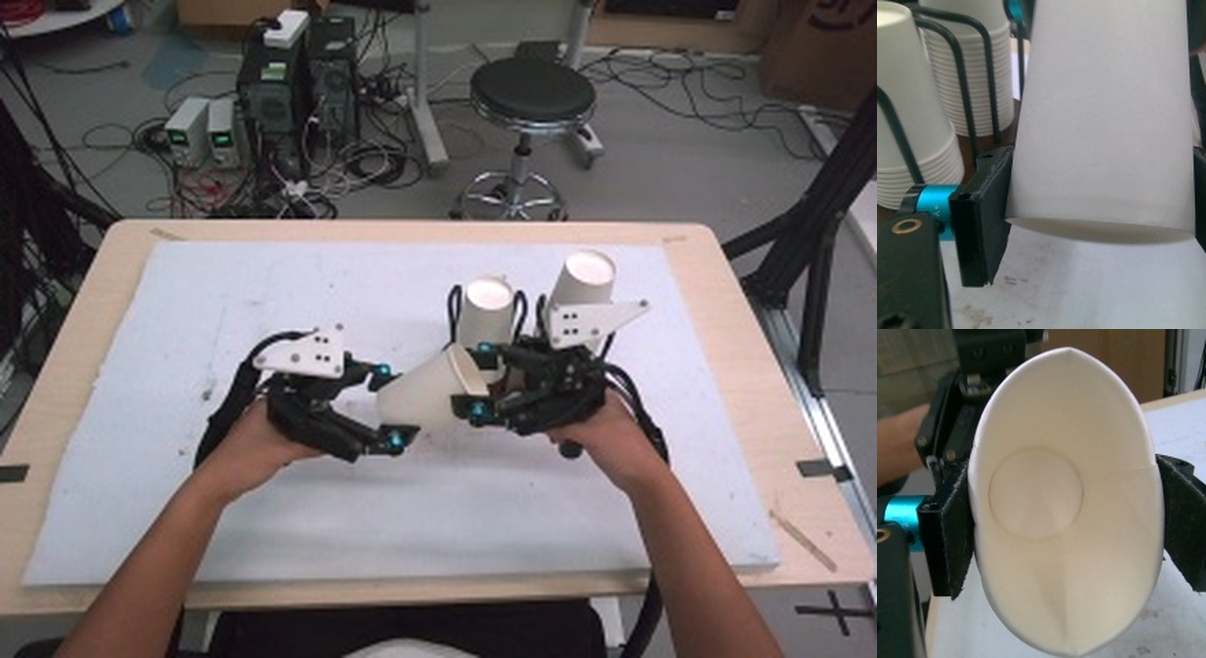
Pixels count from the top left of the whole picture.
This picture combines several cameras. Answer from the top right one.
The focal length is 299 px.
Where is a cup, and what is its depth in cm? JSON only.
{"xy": [1099, 117], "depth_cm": 8.0}
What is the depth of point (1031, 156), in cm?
8.4
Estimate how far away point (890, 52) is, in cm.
16.4
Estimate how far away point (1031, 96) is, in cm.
9.0
